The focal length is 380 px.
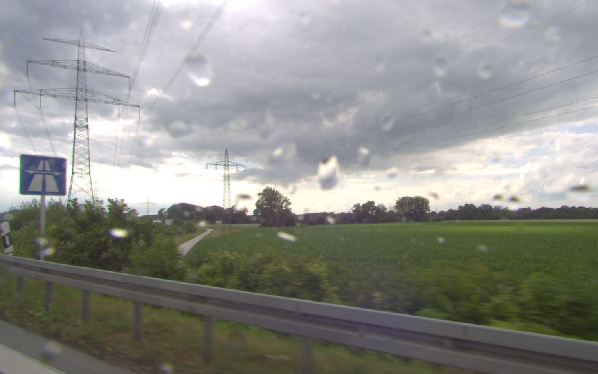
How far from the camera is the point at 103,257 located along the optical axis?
11.2 meters

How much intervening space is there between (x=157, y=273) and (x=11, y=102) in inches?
180

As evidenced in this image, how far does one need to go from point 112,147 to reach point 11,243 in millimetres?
2806

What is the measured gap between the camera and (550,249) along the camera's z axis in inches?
1733

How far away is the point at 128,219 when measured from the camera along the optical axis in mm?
12391

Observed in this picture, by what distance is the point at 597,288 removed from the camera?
19867mm

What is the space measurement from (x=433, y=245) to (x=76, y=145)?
52709 mm

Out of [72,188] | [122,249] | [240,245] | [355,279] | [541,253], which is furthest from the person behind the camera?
[240,245]

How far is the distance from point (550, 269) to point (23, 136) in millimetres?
32699

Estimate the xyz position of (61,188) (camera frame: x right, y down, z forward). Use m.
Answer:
(-5.28, 0.05, 9.07)

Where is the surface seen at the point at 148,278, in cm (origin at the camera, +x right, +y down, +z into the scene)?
(-360, 213, 955)

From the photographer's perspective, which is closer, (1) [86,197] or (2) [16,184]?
(2) [16,184]

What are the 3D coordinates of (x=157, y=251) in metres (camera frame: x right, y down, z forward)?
(-3.36, 1.50, 9.49)

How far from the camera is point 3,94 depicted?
839 centimetres

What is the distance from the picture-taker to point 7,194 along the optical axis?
8.52 meters

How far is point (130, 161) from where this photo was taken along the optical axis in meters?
9.67

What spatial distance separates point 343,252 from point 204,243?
33.9 m

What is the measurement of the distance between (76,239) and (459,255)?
37.1m

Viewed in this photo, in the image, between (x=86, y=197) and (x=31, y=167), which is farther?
(x=86, y=197)

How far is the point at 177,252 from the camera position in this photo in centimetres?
1054

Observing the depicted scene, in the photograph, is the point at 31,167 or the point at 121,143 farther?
the point at 121,143

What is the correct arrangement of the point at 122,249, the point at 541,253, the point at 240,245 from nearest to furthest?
1. the point at 122,249
2. the point at 541,253
3. the point at 240,245

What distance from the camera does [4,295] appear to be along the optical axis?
25.3 ft
